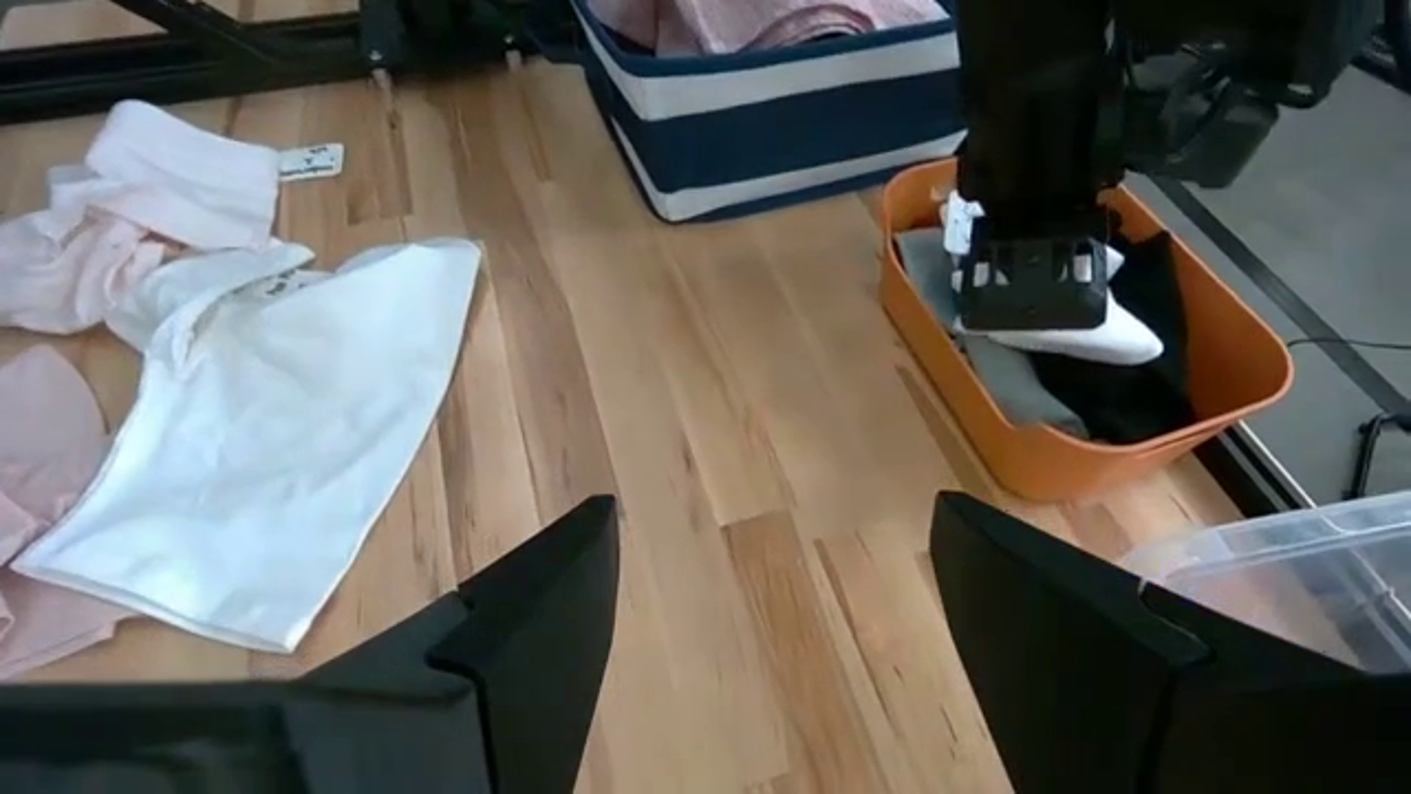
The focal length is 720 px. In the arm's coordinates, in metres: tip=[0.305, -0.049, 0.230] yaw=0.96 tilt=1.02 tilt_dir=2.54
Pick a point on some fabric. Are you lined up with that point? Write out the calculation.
Fabric: pixel (56, 620)
Where the gripper would land if it went straight down: (750, 790)
Error right in the picture ≈ -0.314 m
Error up in the picture ≈ 0.062 m
Picture right, in the arm's axes = (cos(yaw), sin(yaw)) = (cos(0.96), sin(0.96)) = (0.574, 0.819)
Picture up, in the arm's axes = (-sin(yaw), cos(yaw)) = (-0.819, 0.574)
Move = error right × picture right + error up × picture up = -0.314 × (0.574, 0.819) + 0.062 × (-0.819, 0.574) = (-0.231, -0.222) m
Goal = tip + move = (0.305, -0.049) + (-0.231, -0.222) = (0.074, -0.271) m
Distance to move = √((-0.231)² + (-0.222)²) = 0.320 m
Lined up (within 0.02 m)? 0.320 ≥ 0.02, so no
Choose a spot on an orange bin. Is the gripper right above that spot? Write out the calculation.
Orange bin: pixel (1050, 466)
Where the gripper would land if it went straight down: (750, 790)
Error right in the picture ≈ 0.147 m
Error up in the picture ≈ 0.133 m
Picture right, in the arm's axes = (cos(yaw), sin(yaw)) = (cos(0.96), sin(0.96)) = (0.574, 0.819)
Picture up, in the arm's axes = (-sin(yaw), cos(yaw)) = (-0.819, 0.574)
Move = error right × picture right + error up × picture up = 0.147 × (0.574, 0.819) + 0.133 × (-0.819, 0.574) = (-0.025, 0.197) m
Goal = tip + move = (0.305, -0.049) + (-0.025, 0.197) = (0.280, 0.148) m
Distance to move = √((-0.025)² + 0.197²) = 0.199 m
Lined up (within 0.02 m)? 0.199 ≥ 0.02, so no
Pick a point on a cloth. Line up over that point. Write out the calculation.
Cloth: pixel (296, 356)
Where the gripper would land if it went straight down: (750, 790)
Error right in the picture ≈ -0.253 m
Error up in the picture ≈ 0.212 m
Picture right, in the arm's axes = (cos(yaw), sin(yaw)) = (cos(0.96), sin(0.96)) = (0.574, 0.819)
Picture up, in the arm's axes = (-sin(yaw), cos(yaw)) = (-0.819, 0.574)
Move = error right × picture right + error up × picture up = -0.253 × (0.574, 0.819) + 0.212 × (-0.819, 0.574) = (-0.319, -0.086) m
Goal = tip + move = (0.305, -0.049) + (-0.319, -0.086) = (-0.014, -0.135) m
Distance to move = √((-0.319)² + (-0.086)²) = 0.330 m
Lined up before the move (within 0.02 m)? 0.330 ≥ 0.02, so no
